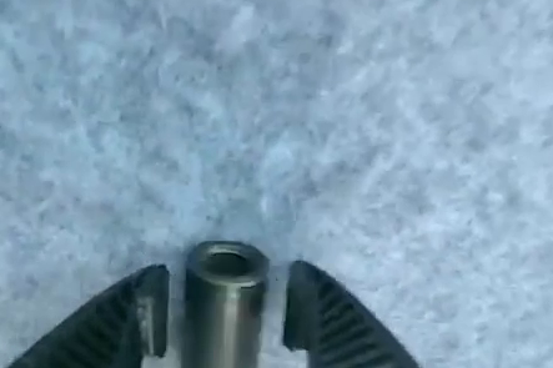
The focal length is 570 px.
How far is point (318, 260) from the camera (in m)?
0.122
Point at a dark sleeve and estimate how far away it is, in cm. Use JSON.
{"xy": [224, 338], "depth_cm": 10.8}
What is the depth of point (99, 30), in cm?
10.4
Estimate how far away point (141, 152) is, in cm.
11.2
